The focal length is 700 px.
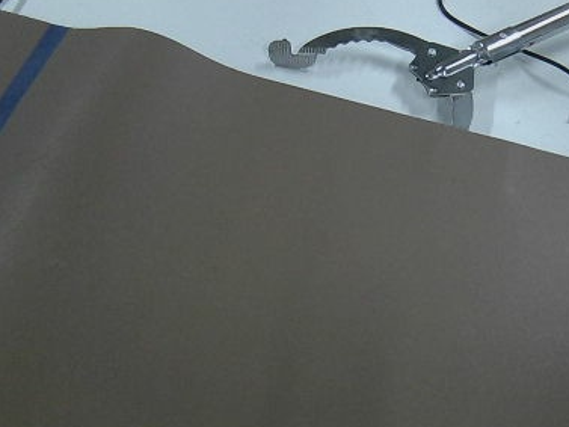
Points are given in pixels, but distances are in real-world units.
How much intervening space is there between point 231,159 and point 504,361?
157 mm

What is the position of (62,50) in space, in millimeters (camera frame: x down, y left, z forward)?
(-82, 111, 375)

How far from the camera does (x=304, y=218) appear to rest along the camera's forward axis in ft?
1.061

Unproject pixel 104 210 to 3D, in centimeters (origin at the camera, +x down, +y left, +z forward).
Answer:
(-0.1, 7.8, 32.1)

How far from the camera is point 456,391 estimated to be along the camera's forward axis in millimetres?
279

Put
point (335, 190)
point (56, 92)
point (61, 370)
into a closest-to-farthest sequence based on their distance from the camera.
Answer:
1. point (61, 370)
2. point (335, 190)
3. point (56, 92)

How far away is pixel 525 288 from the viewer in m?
0.307

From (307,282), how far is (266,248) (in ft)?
0.081

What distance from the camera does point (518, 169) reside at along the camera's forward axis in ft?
1.134

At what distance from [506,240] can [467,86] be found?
0.200 m

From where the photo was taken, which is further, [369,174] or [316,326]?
[369,174]

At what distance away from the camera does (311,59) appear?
51.4cm

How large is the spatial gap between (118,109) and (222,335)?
131 mm

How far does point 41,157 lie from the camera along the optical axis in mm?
336

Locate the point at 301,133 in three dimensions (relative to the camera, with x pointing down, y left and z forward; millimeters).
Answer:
(-39, -9, 352)

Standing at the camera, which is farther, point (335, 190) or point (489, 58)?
point (489, 58)

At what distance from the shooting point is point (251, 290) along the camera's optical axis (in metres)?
0.301

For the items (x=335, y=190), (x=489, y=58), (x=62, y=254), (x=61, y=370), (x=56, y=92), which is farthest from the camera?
(x=489, y=58)

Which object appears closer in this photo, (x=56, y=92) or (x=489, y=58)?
(x=56, y=92)

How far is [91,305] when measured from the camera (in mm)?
295

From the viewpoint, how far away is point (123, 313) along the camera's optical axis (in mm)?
293

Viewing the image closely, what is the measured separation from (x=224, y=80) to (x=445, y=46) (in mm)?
215

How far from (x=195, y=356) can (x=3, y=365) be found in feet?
0.235
